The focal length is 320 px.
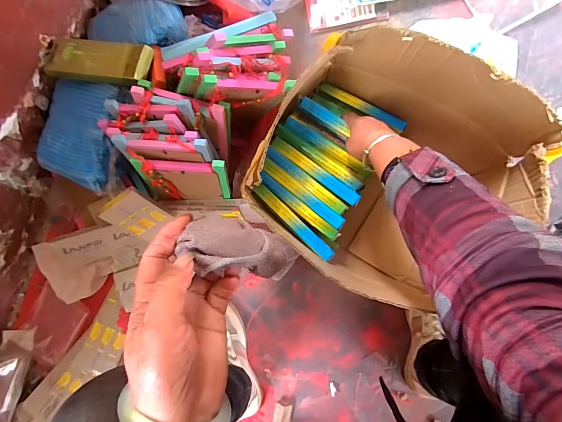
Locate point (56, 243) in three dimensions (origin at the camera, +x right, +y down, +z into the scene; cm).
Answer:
(-44.2, 6.5, 58.8)

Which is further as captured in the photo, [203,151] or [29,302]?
[29,302]

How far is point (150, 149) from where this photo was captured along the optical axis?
497mm

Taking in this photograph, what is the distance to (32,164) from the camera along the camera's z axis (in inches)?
25.69

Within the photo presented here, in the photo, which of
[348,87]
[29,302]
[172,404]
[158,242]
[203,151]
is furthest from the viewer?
[29,302]

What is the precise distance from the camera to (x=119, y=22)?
2.018 feet

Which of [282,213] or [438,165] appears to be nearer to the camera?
[438,165]

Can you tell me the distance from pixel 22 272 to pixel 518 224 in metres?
0.950

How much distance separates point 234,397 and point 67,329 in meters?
0.433

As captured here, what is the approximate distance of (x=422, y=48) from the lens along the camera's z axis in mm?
459

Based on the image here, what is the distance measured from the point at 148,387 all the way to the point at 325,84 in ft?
1.971

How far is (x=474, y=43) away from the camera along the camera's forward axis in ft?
1.815

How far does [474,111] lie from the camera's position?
0.540 metres

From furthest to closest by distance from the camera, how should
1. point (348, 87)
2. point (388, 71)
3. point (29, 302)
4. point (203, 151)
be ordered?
point (29, 302), point (348, 87), point (388, 71), point (203, 151)

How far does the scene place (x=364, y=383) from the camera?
0.685 metres

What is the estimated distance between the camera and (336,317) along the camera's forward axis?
2.286 ft

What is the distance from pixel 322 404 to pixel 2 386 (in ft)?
2.338

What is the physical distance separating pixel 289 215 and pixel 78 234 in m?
0.429

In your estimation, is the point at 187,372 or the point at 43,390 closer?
the point at 187,372

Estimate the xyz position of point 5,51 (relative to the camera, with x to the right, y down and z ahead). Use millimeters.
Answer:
(-484, -279, 519)

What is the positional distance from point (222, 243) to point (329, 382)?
0.583 meters

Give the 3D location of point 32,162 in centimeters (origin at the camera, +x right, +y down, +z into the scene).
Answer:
(-54.4, -10.6, 65.2)

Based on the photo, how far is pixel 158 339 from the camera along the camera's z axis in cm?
19.0
